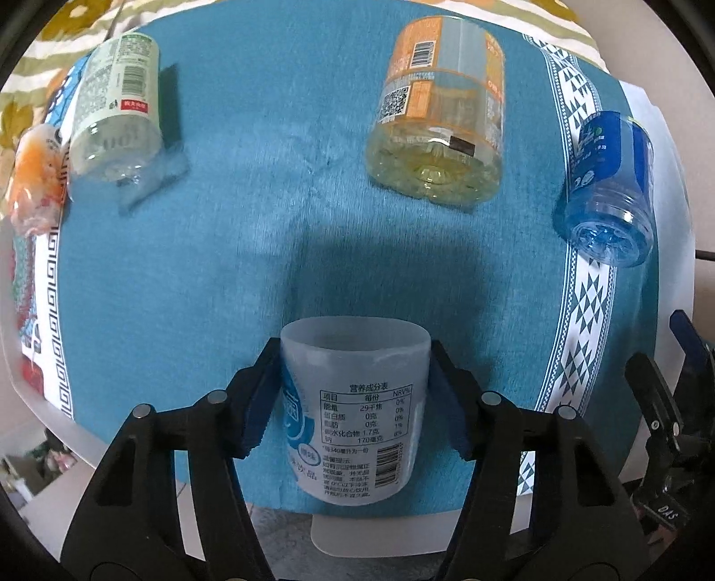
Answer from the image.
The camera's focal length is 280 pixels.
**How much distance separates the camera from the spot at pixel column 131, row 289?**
It's roughly 13.4 cm from the lens.

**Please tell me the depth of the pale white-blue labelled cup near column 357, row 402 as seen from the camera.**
8.2 cm, roughly.

